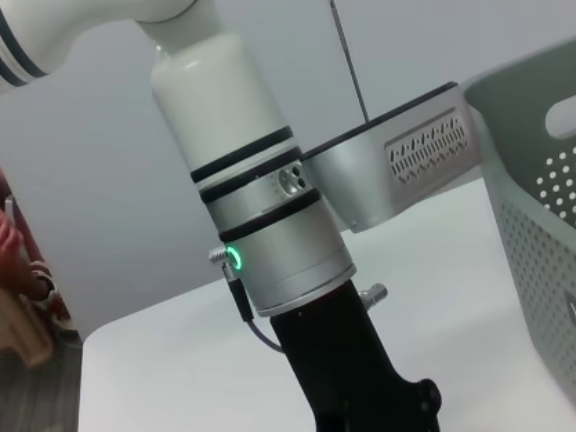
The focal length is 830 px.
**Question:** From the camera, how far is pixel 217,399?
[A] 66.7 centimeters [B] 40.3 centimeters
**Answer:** [A] 66.7 centimeters

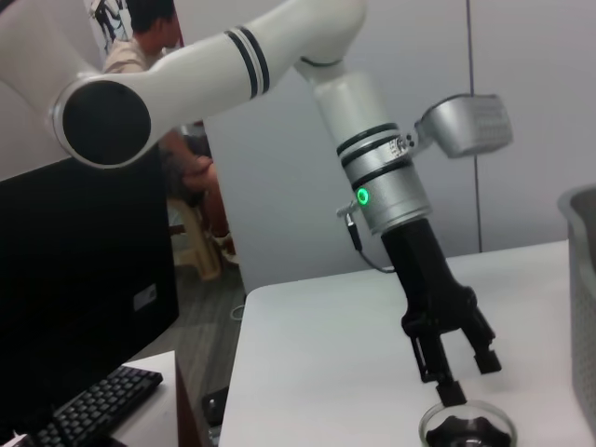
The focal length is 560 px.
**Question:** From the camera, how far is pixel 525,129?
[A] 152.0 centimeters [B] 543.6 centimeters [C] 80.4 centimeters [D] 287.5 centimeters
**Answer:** [C] 80.4 centimeters

